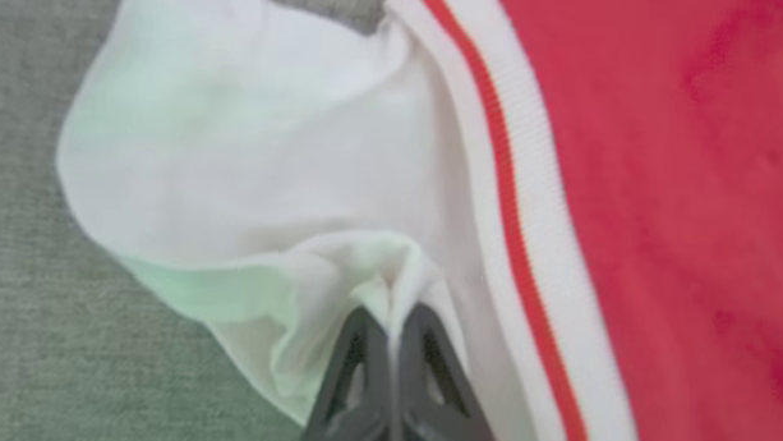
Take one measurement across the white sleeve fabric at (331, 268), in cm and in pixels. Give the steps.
Actual span ≈ 6.6 cm
Endpoints: (272, 401), (426, 55)
Span in pixels = √((426 − 272)² + (401 − 55)²) = 379 px
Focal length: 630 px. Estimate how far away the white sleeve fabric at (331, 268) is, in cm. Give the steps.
Distance = focal length × actual span / span in pixels = 630 × 6.6 / 379 = 11.0 cm
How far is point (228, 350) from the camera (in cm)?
10.5
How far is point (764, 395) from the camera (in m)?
0.117
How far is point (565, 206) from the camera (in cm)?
11.3
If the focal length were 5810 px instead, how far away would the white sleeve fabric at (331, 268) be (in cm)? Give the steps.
Distance = focal length × actual span / span in pixels = 5810 × 6.6 / 379 = 101.2 cm
